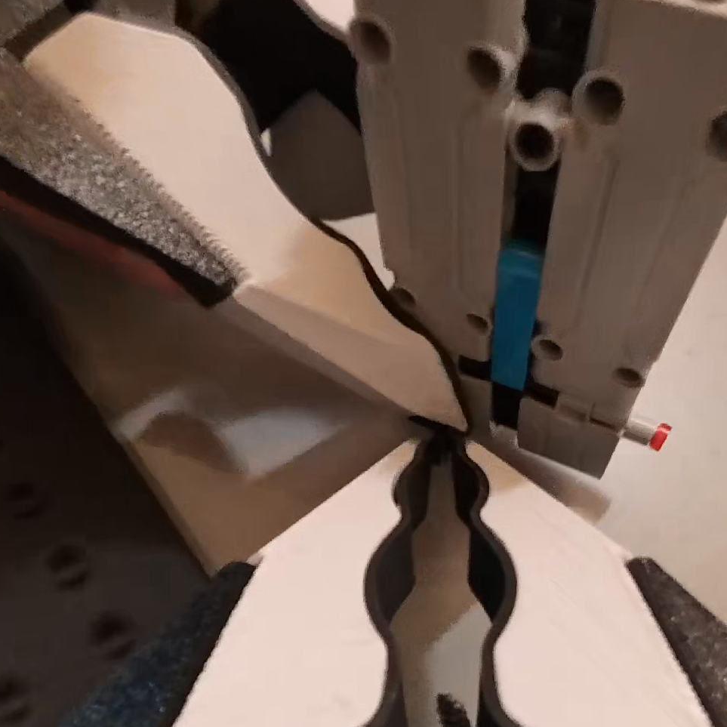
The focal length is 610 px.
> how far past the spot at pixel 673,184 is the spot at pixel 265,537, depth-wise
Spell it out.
Ninety-one millimetres.
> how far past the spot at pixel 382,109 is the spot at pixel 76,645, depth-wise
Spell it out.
Forty-one millimetres.
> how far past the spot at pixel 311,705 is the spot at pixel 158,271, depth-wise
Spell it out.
Seventy-three millimetres.
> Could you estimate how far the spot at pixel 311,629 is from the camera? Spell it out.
Seventy-eight millimetres.
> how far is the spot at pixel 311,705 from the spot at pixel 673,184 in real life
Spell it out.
Eighty-two millimetres.
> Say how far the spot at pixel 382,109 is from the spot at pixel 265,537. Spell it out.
One hundred nineteen millimetres.
